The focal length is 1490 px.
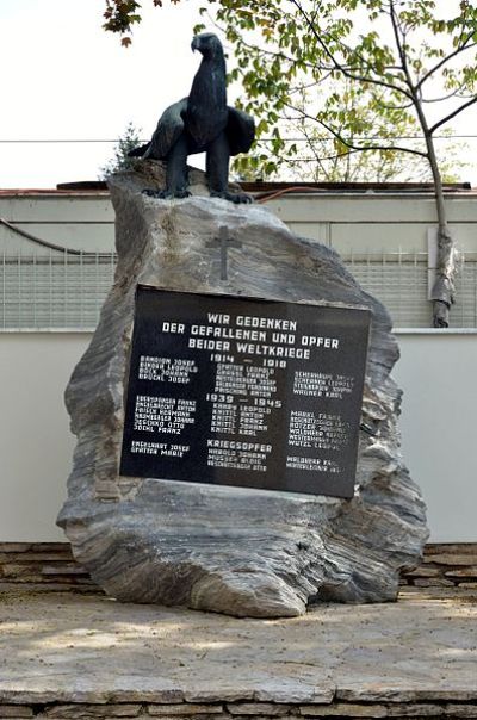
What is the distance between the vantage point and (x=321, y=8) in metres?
15.3

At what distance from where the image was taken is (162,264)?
31.4 feet

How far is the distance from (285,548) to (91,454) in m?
1.40

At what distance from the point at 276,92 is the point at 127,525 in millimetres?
7864

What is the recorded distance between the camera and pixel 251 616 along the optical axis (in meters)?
8.41

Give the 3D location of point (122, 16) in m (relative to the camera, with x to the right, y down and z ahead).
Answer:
(-0.96, -2.84, 12.27)

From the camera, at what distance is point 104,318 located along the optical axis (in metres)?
9.83

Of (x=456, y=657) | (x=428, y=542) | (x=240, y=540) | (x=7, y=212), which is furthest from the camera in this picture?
(x=7, y=212)

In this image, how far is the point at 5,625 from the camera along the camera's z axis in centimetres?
810

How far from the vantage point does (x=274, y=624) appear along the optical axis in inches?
324

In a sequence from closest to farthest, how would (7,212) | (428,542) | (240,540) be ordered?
(240,540) → (428,542) → (7,212)

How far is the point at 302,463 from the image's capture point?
30.5 ft

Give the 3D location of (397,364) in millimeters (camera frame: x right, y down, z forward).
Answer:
(1158, 30, 10820)

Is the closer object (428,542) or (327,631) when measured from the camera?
(327,631)

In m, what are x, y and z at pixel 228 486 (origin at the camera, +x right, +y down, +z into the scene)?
(-0.06, 0.78, 9.14)

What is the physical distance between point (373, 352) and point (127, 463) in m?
1.78

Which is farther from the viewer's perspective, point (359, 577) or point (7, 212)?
point (7, 212)

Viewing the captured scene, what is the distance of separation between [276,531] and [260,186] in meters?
7.31

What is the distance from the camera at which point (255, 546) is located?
873cm

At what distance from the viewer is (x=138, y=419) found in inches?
363

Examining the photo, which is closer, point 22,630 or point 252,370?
point 22,630

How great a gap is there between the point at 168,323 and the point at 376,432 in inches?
58.7

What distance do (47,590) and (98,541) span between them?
167 cm
